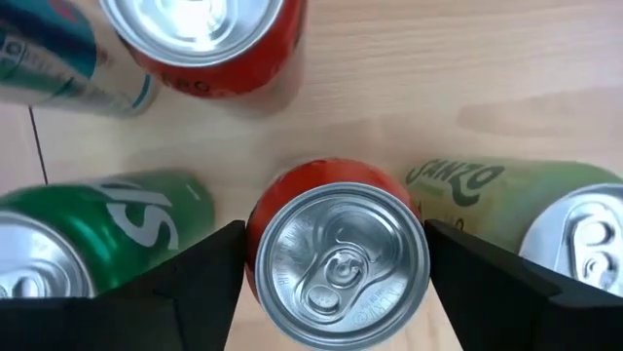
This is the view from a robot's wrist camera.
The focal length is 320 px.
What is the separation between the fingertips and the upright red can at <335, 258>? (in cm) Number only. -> 1.8
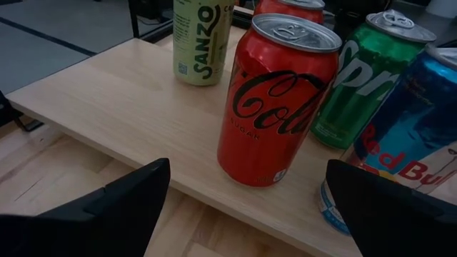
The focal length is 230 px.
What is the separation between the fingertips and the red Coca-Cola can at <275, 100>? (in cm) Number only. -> 4.7
